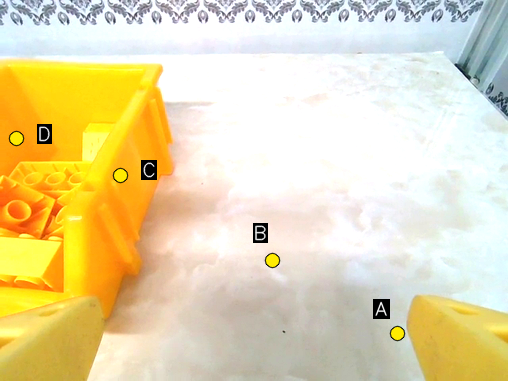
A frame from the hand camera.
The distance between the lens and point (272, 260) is 0.20 metres.
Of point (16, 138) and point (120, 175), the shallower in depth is point (120, 175).
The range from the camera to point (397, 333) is 0.17 metres.
